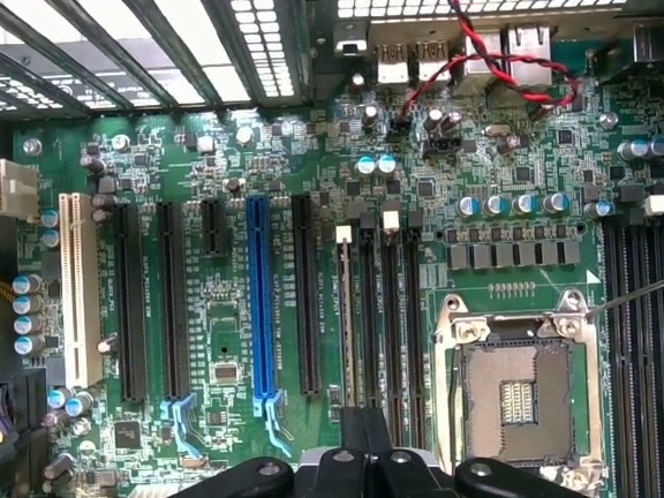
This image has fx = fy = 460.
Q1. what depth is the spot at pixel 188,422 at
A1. approx. 21.0 cm

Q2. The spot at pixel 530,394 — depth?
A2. approx. 21.1 cm

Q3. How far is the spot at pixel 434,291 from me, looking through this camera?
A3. approx. 21.2 cm

